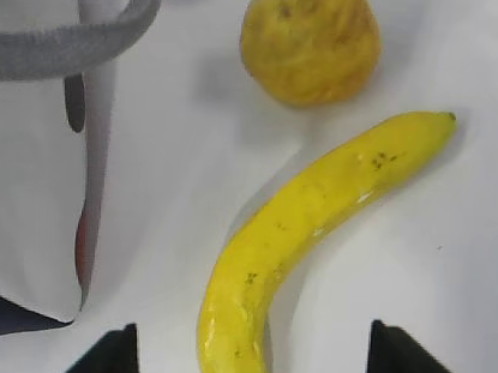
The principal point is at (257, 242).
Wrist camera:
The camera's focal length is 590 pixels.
Q1. Estimate the pear's position minus the fingertip point, component-wise along the camera axes x right, y down, z forward, in inches.
A1. (1.0, -4.9, 6.5)

Q2. where's the banana relative to the fingertips? xyz in inches, axes x right, y down, z forward
A2. (0.7, -0.9, 6.4)

